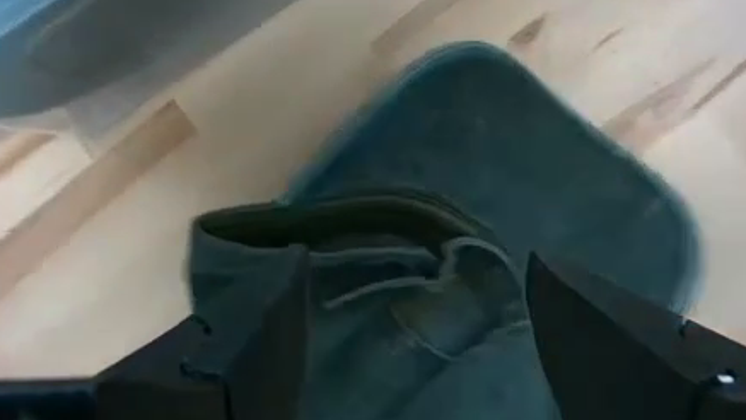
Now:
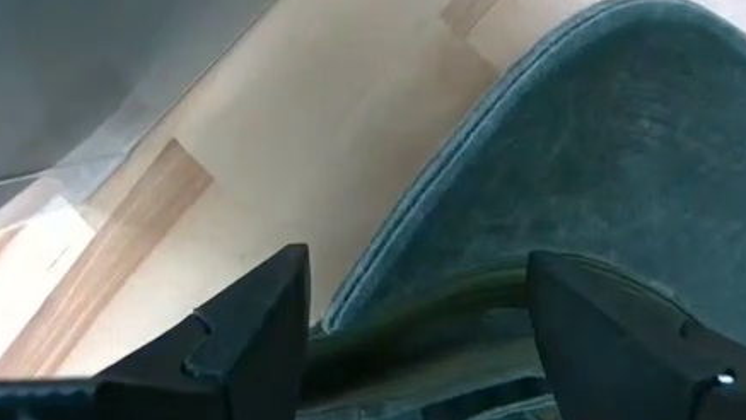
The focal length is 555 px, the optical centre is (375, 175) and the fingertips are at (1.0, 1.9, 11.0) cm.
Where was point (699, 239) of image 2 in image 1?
[508, 195]
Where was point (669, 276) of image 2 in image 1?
[489, 216]
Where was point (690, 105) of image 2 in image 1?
[505, 111]
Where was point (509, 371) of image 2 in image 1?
[384, 257]
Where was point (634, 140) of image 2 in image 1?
[472, 128]
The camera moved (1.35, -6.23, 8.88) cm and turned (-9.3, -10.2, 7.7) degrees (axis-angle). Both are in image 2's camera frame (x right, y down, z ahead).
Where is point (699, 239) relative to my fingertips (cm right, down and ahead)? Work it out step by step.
Match in image 1: (508, 195)
Lens distortion: small
Without the rotation = (508, 195) rotated by (9.3, 10.2, -7.7) degrees = (616, 77)
Disparity in y = 77 - 239 = -162 px
Pixels from centre = 77 - 175 = -98 px
Depth = (focal length * move down - pixels from centre * move ahead) / disparity = (555 * (-6.23) - (-98) * 8.88) / (-162) = (-3457.65 - (-870.24)) / (-162) = -2587.41 / (-162) = 16.0 cm
Right of the camera = (x - centre x) * depth / focal length = (699 - 375) * 16.0 / 555 = 9.3 cm
Down from the camera = (y - centre y) * depth / focal length = (239 - 175) * 16.0 / 555 = 1.8 cm
Offset = (right, down, depth) - fingertips = (9.3, 1.8, 16.0) - (1.0, 1.9, 11.0) = (8.3, -0.1, 5.0) cm
If I closed now, would that point be between the fingertips? no
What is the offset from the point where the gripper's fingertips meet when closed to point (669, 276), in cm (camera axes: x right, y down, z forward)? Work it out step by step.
Match in image 1: (489, 216)
Lens distortion: small
Without the rotation = (489, 216) rotated by (9.3, 10.2, -7.7) degrees = (596, 102)
Disparity in y = 102 - 276 = -174 px
Pixels from centre = 102 - 175 = -73 px
Depth = (focal length * move down - pixels from centre * move ahead) / disparity = (555 * (-6.23) - (-73) * 8.88) / (-174) = (-3457.65 - (-648.24)) / (-174) = -2809.41 / (-174) = 16.1 cm
Right of the camera = (x - centre x) * depth / focal length = (669 - 375) * 16.1 / 555 = 8.5 cm
Down from the camera = (y - centre y) * depth / focal length = (276 - 175) * 16.1 / 555 = 2.9 cm
Offset = (right, down, depth) - fingertips = (8.5, 2.9, 16.1) - (1.0, 1.9, 11.0) = (7.5, 1.0, 5.1) cm
If I closed now, would that point be between the fingertips? no
